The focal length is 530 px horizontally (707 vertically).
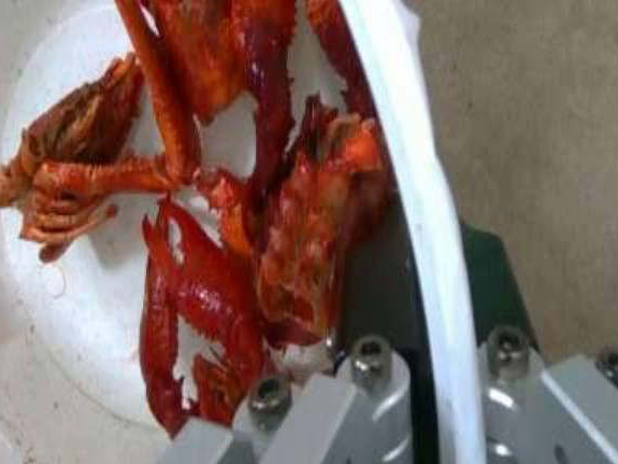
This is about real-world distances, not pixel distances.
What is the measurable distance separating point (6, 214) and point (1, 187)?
28 millimetres

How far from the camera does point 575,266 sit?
0.694m

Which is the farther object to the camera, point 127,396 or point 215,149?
point 127,396

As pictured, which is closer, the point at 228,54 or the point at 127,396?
the point at 228,54

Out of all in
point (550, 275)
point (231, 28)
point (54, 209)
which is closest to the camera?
point (231, 28)

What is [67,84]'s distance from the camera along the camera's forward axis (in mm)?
199

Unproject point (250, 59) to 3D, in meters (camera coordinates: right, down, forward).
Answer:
(-0.015, -0.035, 0.145)

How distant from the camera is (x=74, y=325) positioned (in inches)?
8.54

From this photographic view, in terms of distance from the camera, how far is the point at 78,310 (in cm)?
21.5

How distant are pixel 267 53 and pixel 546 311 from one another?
685 mm

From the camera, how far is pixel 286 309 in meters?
0.149

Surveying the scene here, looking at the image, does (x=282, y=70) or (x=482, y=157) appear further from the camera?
(x=482, y=157)

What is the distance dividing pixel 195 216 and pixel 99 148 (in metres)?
0.040

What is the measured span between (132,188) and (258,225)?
0.050 m

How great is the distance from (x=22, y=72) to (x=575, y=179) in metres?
0.666

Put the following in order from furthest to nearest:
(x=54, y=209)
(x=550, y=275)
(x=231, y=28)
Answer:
(x=550, y=275) → (x=54, y=209) → (x=231, y=28)

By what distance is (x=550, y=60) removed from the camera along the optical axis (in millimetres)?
677

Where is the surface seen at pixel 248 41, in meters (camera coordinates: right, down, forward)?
(-0.016, -0.039, 0.144)

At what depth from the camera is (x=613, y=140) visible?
64.8 centimetres

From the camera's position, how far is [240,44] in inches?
5.69

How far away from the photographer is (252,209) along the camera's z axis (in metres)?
0.154

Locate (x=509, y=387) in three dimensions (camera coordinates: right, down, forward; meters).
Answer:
(0.036, 0.021, 0.092)

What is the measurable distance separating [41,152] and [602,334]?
70.9 cm
